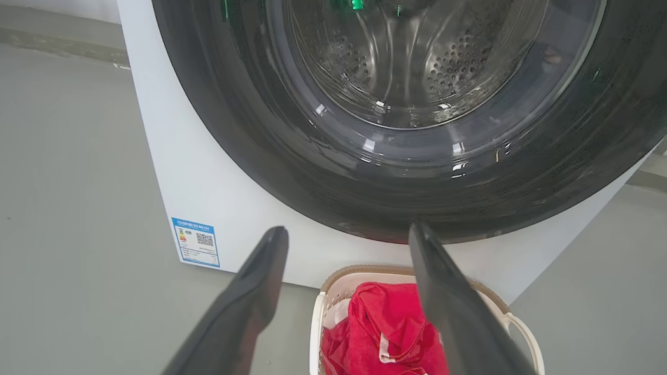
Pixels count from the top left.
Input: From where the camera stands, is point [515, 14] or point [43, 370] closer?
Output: Point [515, 14].
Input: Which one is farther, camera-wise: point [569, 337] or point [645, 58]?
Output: Point [569, 337].
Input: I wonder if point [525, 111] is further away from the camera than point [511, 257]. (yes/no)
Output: No.
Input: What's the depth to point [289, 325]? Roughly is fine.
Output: 53cm.
